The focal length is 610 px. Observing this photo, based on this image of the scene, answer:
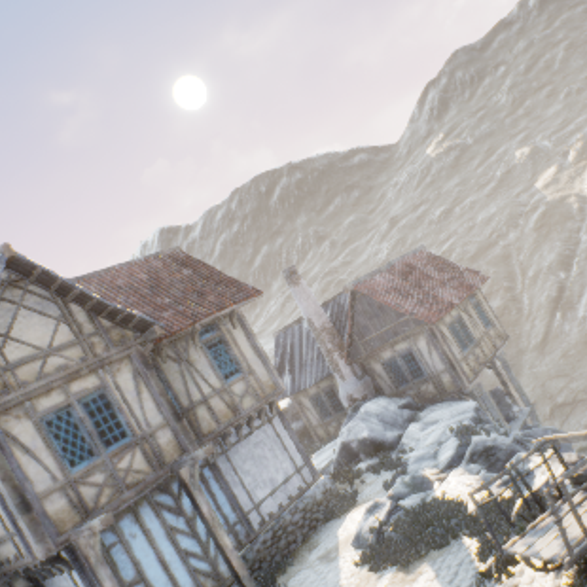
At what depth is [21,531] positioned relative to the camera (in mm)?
12268

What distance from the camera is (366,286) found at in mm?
25321

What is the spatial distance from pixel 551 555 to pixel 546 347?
41.7 meters

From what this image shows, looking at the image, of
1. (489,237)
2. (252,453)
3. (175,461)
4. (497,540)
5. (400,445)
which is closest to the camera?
(497,540)

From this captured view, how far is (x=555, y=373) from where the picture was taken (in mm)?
42690

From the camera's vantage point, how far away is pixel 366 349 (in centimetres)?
2596

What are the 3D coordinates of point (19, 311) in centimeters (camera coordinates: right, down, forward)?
(-592, 40, 1386)

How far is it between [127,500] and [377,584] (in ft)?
18.4

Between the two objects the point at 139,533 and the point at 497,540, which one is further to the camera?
the point at 139,533

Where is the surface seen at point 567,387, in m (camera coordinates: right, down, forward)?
(19.17, 6.56, 40.72)

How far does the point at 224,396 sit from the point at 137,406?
3486 mm

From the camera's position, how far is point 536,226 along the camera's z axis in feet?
199

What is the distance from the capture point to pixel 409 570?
471 inches

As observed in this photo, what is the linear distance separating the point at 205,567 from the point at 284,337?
18048mm

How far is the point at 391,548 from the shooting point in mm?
12813

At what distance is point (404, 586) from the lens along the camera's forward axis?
11.5m

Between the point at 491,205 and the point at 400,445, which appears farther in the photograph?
the point at 491,205

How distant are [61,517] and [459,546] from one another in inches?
312

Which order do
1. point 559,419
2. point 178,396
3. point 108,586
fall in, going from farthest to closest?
point 559,419, point 178,396, point 108,586

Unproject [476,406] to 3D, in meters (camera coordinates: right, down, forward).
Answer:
(6.17, 3.79, 19.83)

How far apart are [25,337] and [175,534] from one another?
548cm

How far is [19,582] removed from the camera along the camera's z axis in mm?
13746

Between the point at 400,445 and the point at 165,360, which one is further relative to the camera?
the point at 400,445
